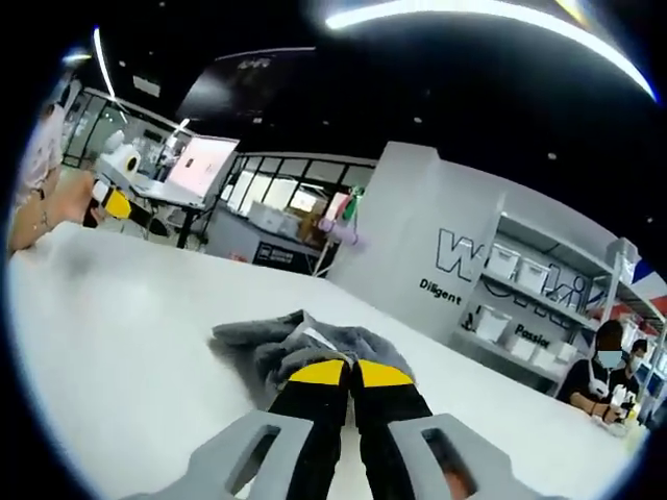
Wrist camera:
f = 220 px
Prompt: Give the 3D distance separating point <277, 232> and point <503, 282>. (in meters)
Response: 2.358

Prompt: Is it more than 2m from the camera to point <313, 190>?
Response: Yes.

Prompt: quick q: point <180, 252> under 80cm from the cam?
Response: Yes.

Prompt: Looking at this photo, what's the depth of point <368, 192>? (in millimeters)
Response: 2854

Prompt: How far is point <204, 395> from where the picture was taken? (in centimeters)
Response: 16.2

